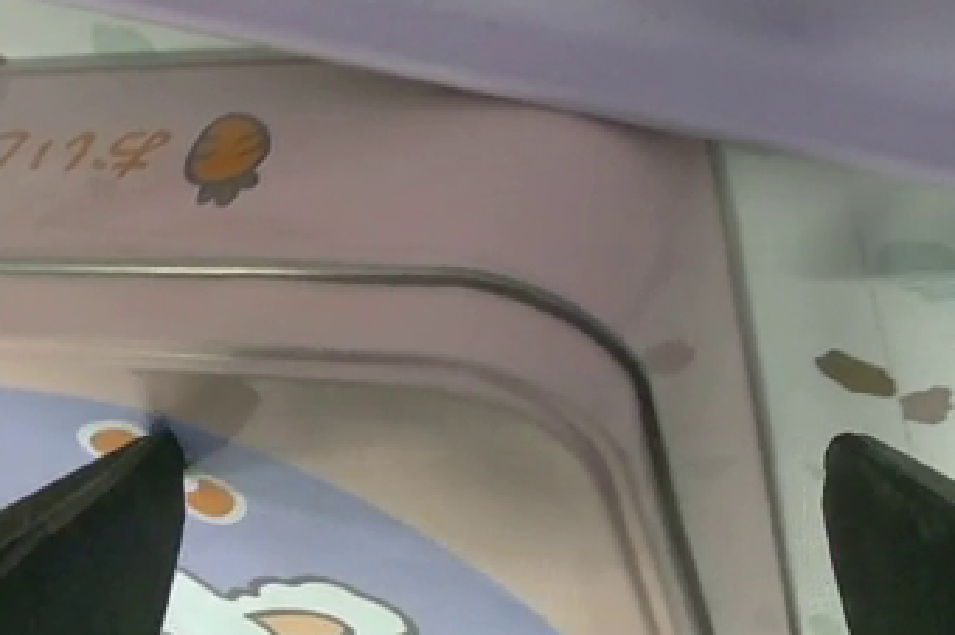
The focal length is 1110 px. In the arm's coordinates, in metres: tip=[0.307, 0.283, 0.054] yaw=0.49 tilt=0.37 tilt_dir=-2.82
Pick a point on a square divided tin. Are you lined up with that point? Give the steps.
Square divided tin: pixel (476, 627)
Spot straight below the gripper: (503, 462)
Offset right in the image ≈ 0.001 m
Offset up in the image ≈ -0.024 m
Image right, in the arm's axes = (cos(yaw), sin(yaw)) = (cos(0.49), sin(0.49)) = (0.882, 0.471)
Image up, in the arm's axes = (-sin(yaw), cos(yaw)) = (-0.471, 0.882)
Move = offset right × image right + offset up × image up = 0.001 × (0.882, 0.471) + (-0.024) × (-0.471, 0.882) = (0.012, -0.021) m
New position = tip + move = (0.307, 0.283) + (0.012, -0.021) = (0.319, 0.262) m
Distance to move = √(0.012² + (-0.021)²) = 0.024 m
Lined up (within 0.02 m)? 0.024 ≥ 0.02, so no
